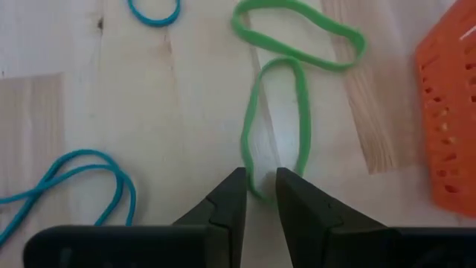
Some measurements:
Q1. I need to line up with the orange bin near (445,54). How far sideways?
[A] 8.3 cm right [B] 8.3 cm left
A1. A

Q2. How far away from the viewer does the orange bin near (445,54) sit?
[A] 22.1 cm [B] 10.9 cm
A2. B

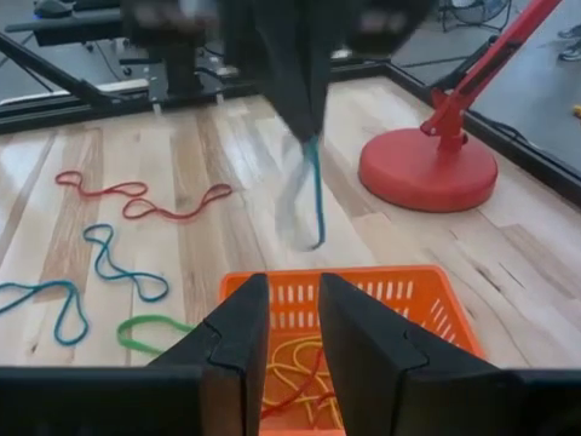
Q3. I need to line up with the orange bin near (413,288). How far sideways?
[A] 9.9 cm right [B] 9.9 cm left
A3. A

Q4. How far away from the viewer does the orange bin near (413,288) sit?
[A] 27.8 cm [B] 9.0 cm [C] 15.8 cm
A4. A

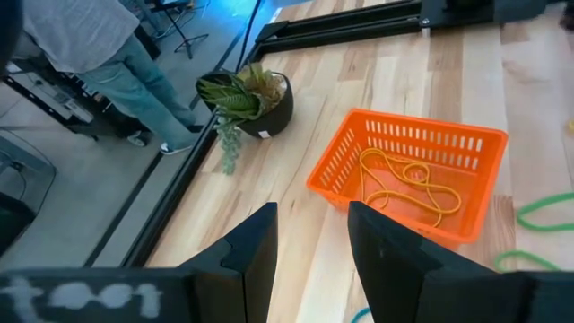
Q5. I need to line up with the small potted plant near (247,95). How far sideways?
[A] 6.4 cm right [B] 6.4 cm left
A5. B

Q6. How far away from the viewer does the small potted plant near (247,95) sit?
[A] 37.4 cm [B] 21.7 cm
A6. A

